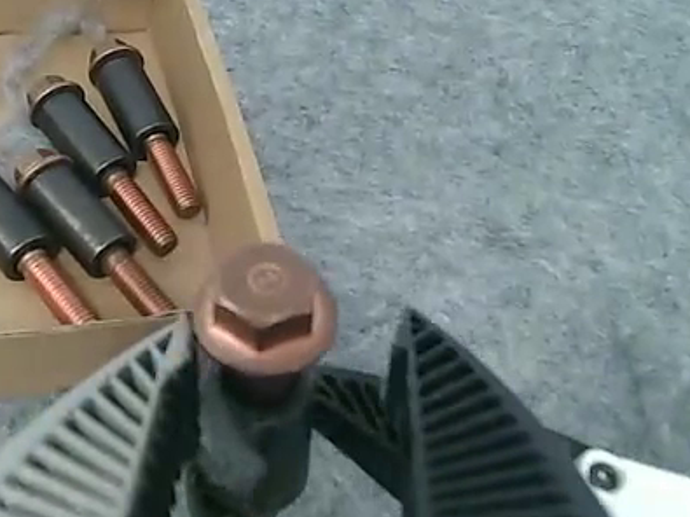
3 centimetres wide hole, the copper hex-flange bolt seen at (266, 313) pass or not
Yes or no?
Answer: Yes.
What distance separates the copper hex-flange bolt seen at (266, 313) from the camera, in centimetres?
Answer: The camera is 10.9 centimetres from the copper hex-flange bolt seen at (266, 313).
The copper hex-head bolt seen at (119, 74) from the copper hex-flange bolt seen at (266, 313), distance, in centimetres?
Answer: Estimated: 19.4 centimetres.
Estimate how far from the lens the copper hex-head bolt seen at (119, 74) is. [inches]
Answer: 11.0 inches, roughly.
